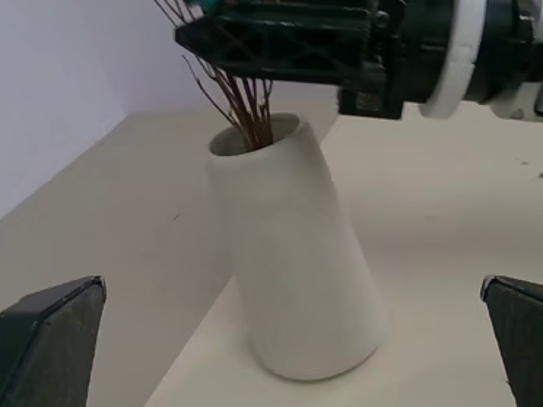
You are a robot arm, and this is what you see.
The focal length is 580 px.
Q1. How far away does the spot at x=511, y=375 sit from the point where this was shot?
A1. 9.7 centimeters

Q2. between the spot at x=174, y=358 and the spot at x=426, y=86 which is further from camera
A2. the spot at x=174, y=358

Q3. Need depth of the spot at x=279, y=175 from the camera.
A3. 28.1 centimeters

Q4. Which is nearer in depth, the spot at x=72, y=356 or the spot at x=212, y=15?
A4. the spot at x=72, y=356

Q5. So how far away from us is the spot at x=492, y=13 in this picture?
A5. 24.6 centimeters

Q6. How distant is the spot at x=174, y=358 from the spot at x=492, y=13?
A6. 28.3 centimeters

